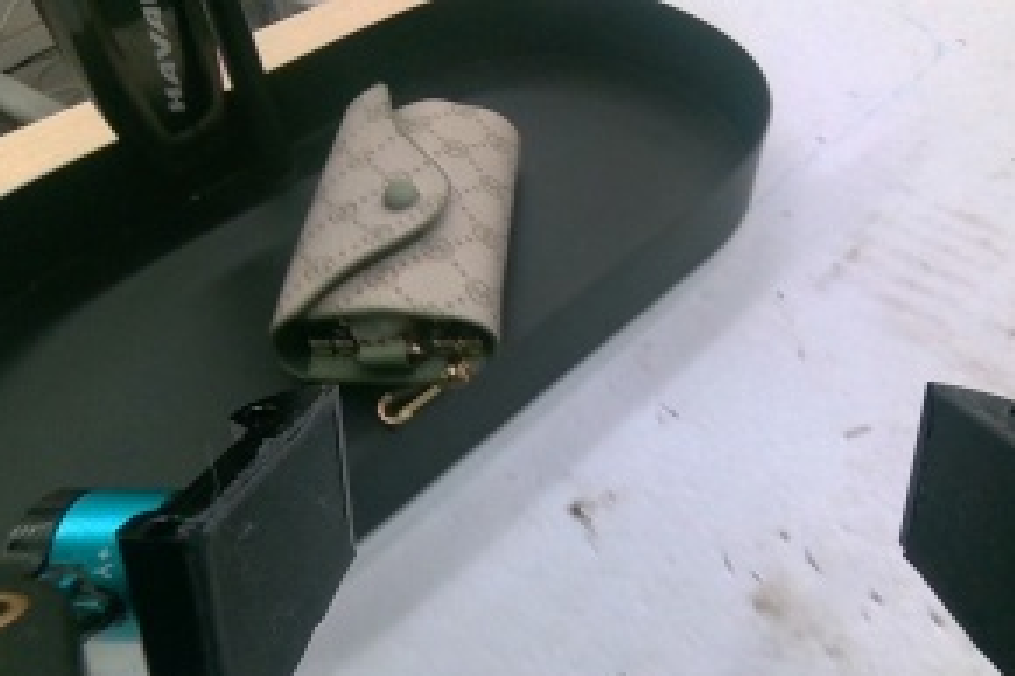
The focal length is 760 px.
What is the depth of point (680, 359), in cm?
22.5
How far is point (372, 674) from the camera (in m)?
0.170
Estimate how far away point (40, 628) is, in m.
0.061
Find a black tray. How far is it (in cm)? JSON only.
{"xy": [57, 355], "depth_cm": 22.6}
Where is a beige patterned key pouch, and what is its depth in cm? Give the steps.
Position in the image: (386, 320)
Edge pixels: (305, 221), (501, 286)
Span in pixels = sqrt((501 - 305)**2 + (286 - 221)**2) = 206 px
True span ~ 6.0 cm
Distance from the camera = focal length * true span / span in pixels = 760 * 6.0 / 206 = 22.1 cm
